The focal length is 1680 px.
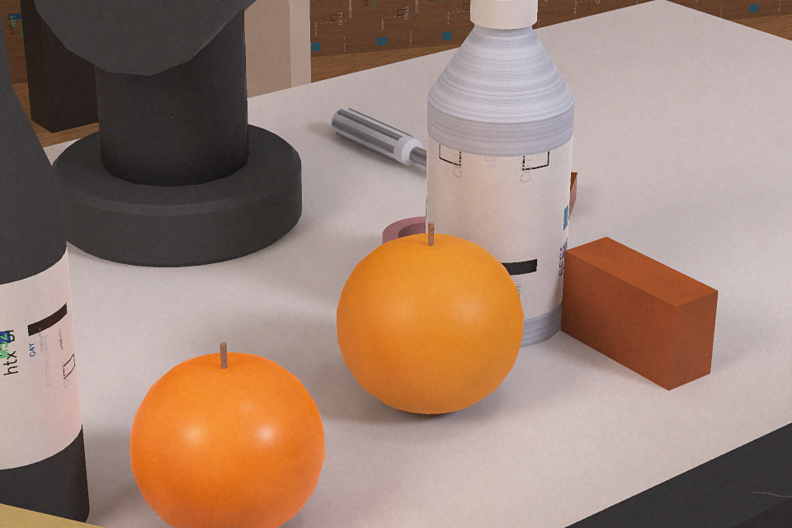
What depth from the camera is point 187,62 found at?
85.1cm

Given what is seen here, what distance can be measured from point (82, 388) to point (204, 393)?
0.502ft

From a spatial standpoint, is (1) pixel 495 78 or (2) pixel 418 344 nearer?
(2) pixel 418 344

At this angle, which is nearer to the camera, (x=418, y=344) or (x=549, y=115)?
(x=418, y=344)

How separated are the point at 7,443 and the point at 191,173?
285 millimetres

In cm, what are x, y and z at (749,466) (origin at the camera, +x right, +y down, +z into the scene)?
(7.5, 4.3, 35.6)

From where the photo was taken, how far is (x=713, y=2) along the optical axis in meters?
3.927

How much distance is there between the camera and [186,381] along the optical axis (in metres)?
0.627

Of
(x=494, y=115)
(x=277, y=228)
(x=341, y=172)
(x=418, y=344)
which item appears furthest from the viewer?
(x=341, y=172)

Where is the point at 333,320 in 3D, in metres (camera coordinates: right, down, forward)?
(-0.030, 0.027, 0.817)

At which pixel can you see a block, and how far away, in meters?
(638,312), 0.759 meters

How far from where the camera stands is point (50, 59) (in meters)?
3.210

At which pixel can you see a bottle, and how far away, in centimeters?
(505, 156), 74.9 centimeters

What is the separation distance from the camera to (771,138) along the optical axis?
1041 mm

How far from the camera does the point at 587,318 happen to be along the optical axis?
0.790m

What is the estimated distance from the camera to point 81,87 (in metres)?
3.272

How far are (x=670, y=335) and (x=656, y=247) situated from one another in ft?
0.511

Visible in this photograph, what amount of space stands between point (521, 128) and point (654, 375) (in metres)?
0.128

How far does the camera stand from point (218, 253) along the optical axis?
86.9 centimetres
